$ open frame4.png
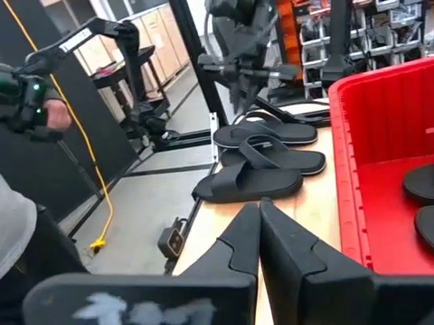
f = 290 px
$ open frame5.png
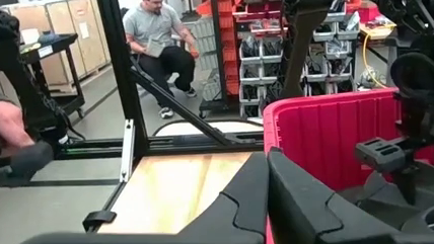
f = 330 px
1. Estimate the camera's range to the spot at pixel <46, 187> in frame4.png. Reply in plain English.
The spot at pixel <46, 187> in frame4.png appears at a camera distance of 2.33 m.
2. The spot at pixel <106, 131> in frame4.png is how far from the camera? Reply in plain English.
The depth at the spot at pixel <106, 131> in frame4.png is 2.75 m.
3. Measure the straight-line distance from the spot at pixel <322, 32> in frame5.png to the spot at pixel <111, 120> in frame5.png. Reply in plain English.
The real-world distance between the spot at pixel <322, 32> in frame5.png and the spot at pixel <111, 120> in frame5.png is approximately 2.05 m.
